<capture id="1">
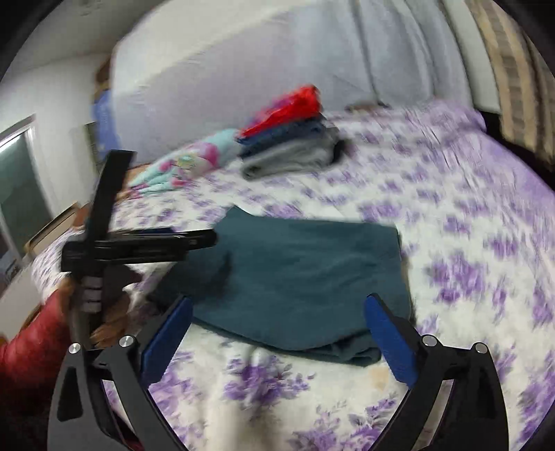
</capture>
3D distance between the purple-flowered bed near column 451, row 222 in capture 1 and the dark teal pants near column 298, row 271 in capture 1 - 20.8cm.
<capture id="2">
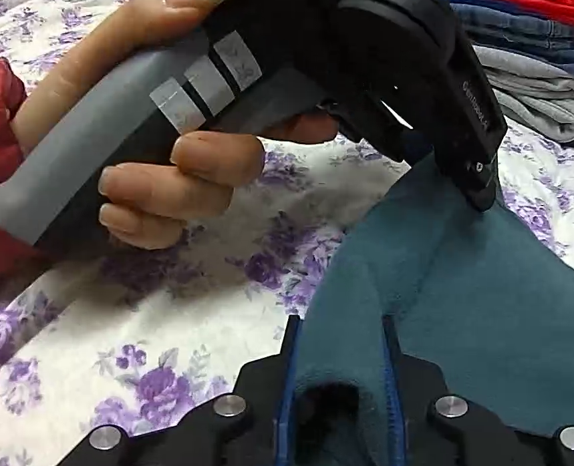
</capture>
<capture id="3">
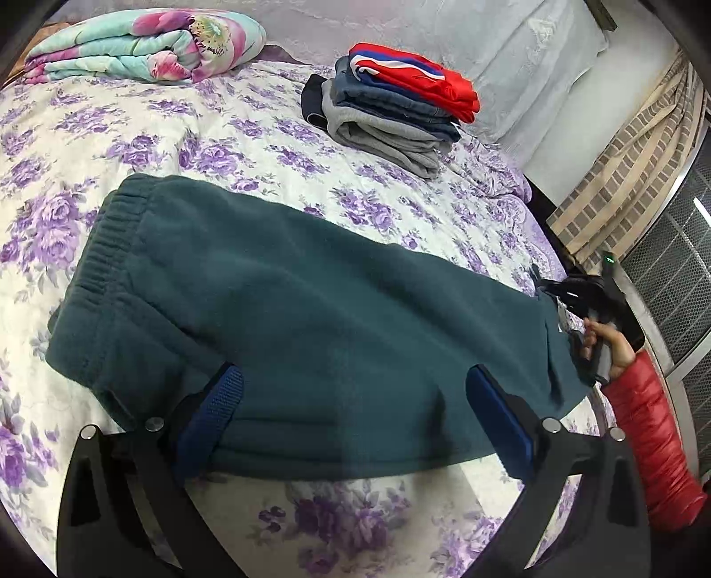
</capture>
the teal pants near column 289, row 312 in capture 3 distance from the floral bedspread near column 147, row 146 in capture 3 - 16.6cm.
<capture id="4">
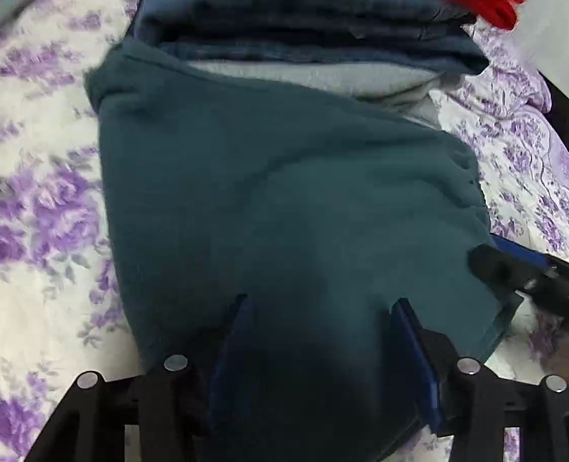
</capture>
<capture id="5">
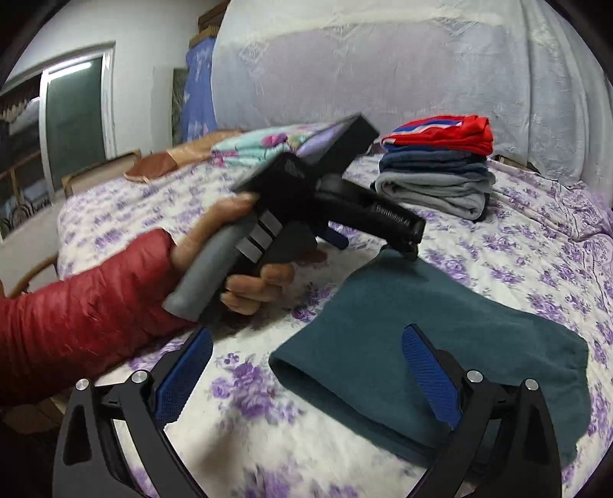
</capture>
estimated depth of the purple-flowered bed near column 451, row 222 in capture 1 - 20.6cm.
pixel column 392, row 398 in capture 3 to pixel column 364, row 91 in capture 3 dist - 39.6cm.
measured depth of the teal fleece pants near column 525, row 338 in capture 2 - 13.8cm.
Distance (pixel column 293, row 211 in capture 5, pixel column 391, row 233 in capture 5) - 7.4cm.
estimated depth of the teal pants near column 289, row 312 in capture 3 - 11.2cm.
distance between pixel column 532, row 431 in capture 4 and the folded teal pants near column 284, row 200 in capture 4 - 11.7cm.
